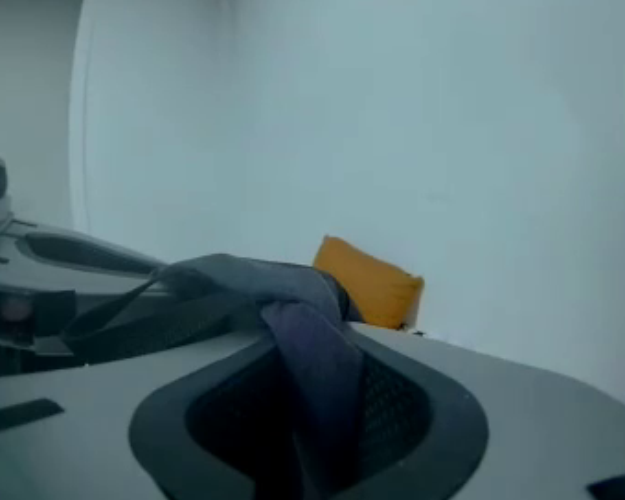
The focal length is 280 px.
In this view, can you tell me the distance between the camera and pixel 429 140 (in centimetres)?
60.0

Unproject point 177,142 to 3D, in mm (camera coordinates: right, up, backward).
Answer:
(-934, 693, -1688)

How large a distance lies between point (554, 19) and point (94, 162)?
219.8cm

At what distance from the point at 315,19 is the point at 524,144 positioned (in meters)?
0.893

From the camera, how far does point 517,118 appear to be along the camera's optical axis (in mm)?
421

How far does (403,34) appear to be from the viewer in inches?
22.31

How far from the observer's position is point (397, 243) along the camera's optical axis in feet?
2.443

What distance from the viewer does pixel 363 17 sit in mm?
651

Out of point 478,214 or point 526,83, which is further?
point 478,214

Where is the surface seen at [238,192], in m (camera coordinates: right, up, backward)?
(-0.445, 0.332, -1.592)

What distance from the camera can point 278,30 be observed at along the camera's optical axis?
1028 millimetres

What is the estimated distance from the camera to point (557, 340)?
0.445 m

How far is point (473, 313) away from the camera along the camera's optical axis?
0.599m

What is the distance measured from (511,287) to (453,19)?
0.626m

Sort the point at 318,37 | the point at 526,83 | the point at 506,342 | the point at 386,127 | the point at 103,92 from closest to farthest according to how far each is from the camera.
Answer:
1. the point at 526,83
2. the point at 506,342
3. the point at 386,127
4. the point at 318,37
5. the point at 103,92

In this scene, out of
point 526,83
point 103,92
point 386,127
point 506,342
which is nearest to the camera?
point 526,83

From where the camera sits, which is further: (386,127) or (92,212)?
(92,212)

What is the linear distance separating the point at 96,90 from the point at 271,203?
4.594ft

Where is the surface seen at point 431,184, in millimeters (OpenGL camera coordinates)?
(289, 150, -624)

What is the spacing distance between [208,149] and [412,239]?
5.365ft

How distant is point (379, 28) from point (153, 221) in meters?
1.777

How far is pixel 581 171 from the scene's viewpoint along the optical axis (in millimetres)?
353

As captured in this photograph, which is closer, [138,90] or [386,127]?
[386,127]
